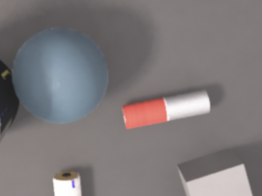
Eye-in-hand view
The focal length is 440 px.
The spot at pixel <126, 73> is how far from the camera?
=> 34.1 centimeters.
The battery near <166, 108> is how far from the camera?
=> 33.2 centimeters.
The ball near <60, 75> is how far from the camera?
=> 27.0 centimeters.
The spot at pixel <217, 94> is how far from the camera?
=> 35.2 centimeters.
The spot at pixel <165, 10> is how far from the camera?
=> 33.3 centimeters.
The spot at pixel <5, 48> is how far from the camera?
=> 32.8 centimeters.
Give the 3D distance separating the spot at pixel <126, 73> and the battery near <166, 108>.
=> 4.2 centimeters.
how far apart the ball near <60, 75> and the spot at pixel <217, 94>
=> 13.9 centimeters.
